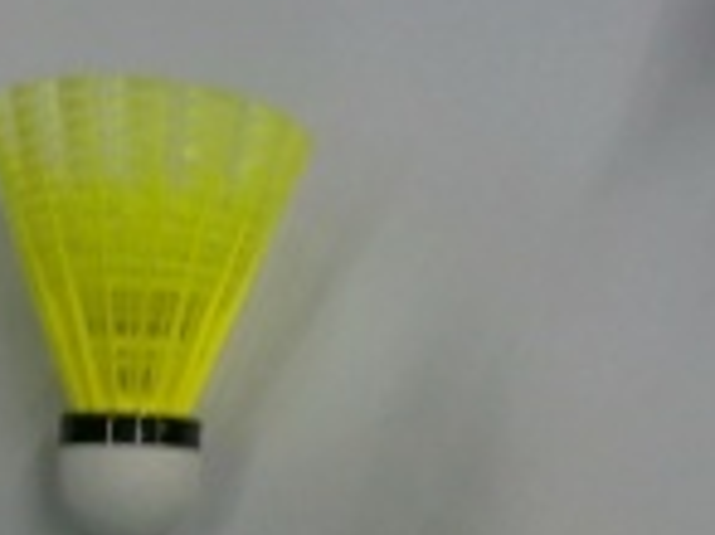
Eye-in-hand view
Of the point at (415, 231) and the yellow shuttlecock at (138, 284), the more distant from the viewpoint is the point at (415, 231).
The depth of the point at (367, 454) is 216 mm.
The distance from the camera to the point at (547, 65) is 268 mm.
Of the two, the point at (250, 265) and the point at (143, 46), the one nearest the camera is the point at (250, 265).
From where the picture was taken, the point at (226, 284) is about 197 mm away.
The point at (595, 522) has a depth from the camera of 214 mm.
